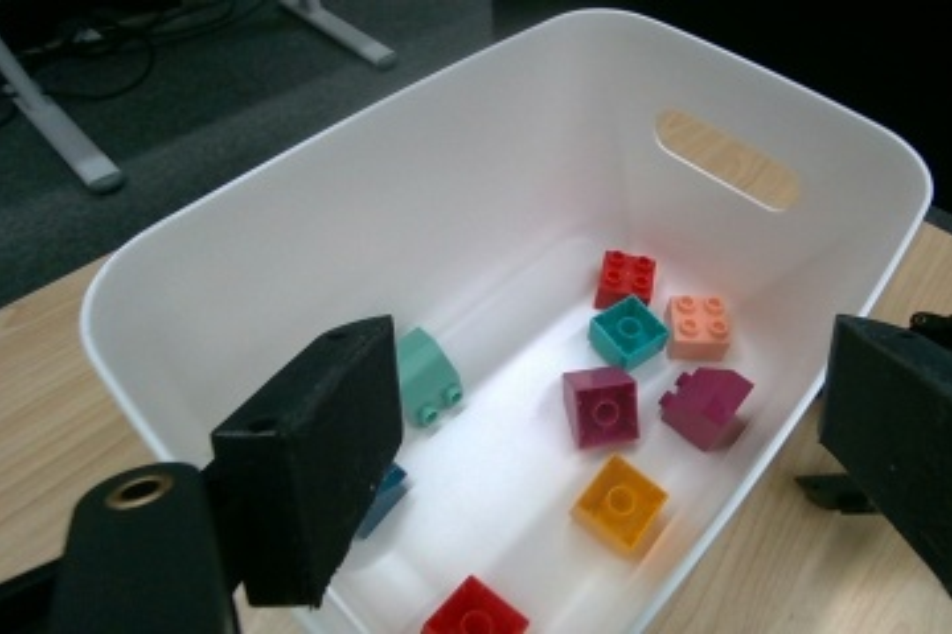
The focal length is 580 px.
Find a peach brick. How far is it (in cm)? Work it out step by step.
Pixel: (702, 323)
Edge pixels: (670, 328), (731, 328)
Apparent span = 731 − 670 = 61 px
Actual span ≈ 3.4 cm
Depth = focal length × actual span ÷ apparent span = 580 × 3.4 ÷ 61 = 32.3 cm
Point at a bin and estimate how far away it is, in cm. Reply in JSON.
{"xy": [844, 173], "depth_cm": 24.9}
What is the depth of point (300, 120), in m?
1.452
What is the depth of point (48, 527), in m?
0.260
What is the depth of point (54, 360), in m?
0.308
